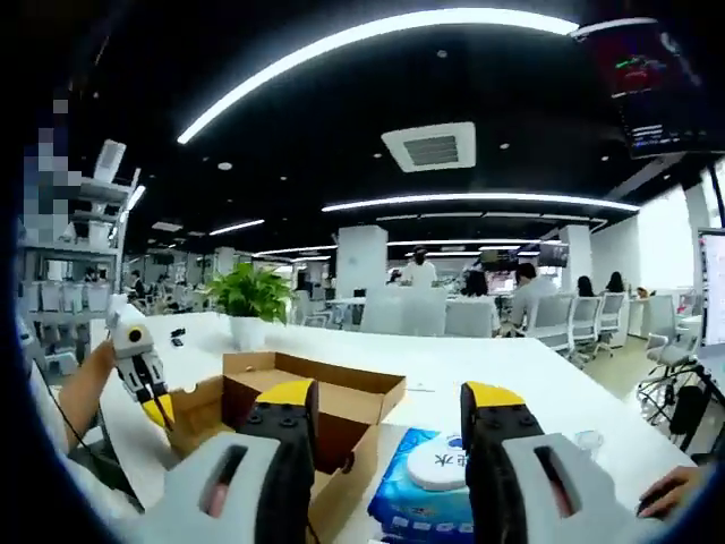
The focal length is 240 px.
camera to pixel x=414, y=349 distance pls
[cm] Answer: 91.9 centimeters.
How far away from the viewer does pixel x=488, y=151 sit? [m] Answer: 2.544 meters.
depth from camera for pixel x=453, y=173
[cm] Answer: 321.7 centimeters.
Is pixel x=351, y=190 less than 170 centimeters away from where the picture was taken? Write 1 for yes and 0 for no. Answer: 0
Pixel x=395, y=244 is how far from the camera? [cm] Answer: 557.3 centimeters.
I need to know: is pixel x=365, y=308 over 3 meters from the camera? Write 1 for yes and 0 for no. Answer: 0
